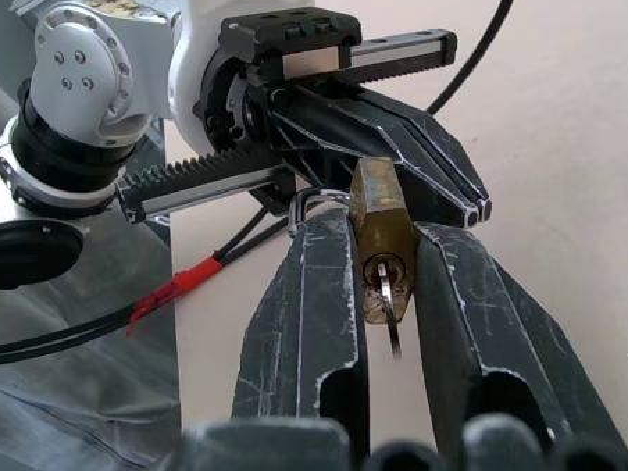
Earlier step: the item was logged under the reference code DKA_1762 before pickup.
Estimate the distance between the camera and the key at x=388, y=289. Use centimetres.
9.8
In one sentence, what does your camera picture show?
It shows a brass padlock with a key in it between my gripper's fingers, with a second robot arm's black gripper close by.
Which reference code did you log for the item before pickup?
DKA_1762
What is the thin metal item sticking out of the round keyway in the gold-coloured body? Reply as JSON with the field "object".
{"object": "key"}
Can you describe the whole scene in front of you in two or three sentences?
My dark, scuffed gripper fingers are in the foreground, with a brass padlock between them and a key in its keyway. Beyond it is another robot arm, white with a black gripper, over a pale surface. Black cables with a band of red tape run along the left, and grey fabric shows at the lower left.
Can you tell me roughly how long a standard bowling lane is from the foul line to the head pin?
It is 60 feet, or about 18.3 metres, from the foul line to the head pin.
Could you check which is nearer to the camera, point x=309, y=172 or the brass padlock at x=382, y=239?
brass padlock at x=382, y=239
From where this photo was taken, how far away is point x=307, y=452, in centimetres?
5.1
